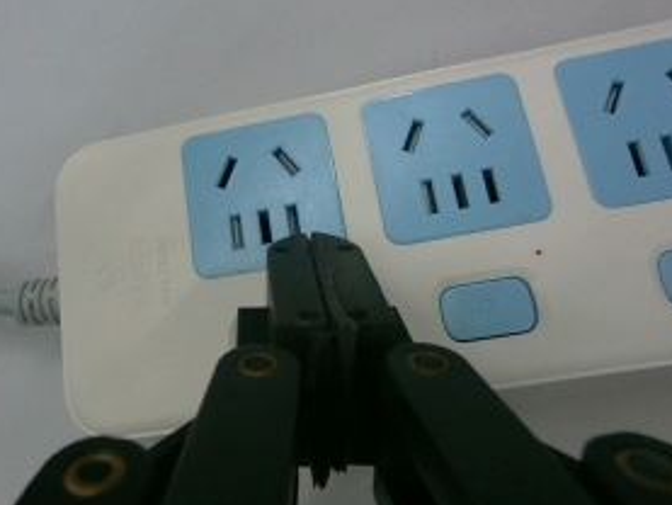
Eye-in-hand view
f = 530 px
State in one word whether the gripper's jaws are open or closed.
Closed
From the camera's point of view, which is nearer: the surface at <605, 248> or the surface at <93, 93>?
surface at <605, 248>
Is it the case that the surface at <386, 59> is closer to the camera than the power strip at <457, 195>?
no
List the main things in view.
Power strip, its cord, dark gripper
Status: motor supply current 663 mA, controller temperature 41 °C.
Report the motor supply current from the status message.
The motor supply current is 663 mA.
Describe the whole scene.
A white power strip with blue socket panels and blue buttons lies on a plain pale grey surface, with its cord leaving on the left. A dark gripper reaches in from the bottom of the view, its jaws in front of the strip.
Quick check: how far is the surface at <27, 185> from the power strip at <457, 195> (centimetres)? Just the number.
12.7
